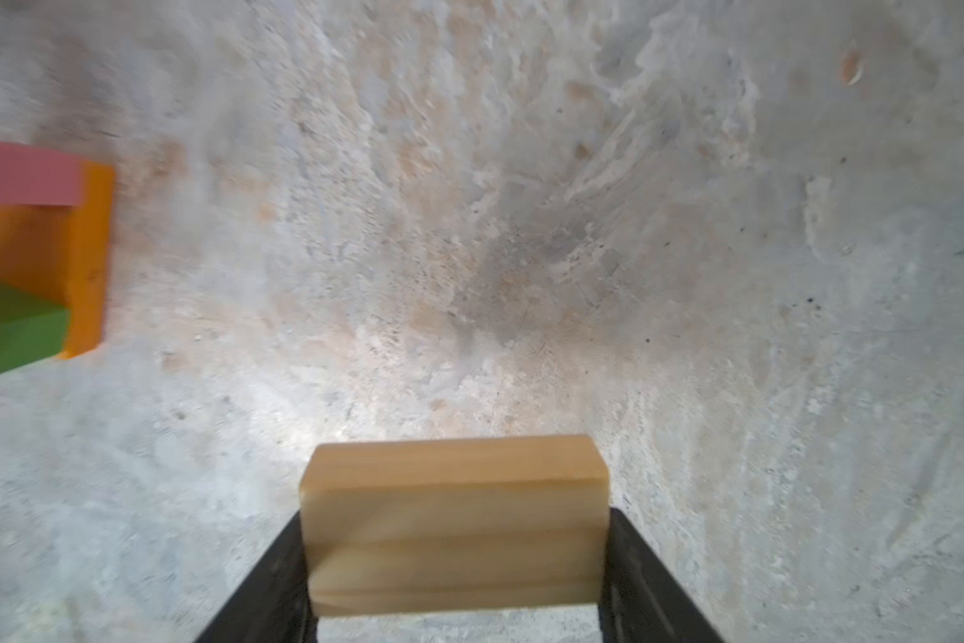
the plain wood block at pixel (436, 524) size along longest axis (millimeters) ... 58
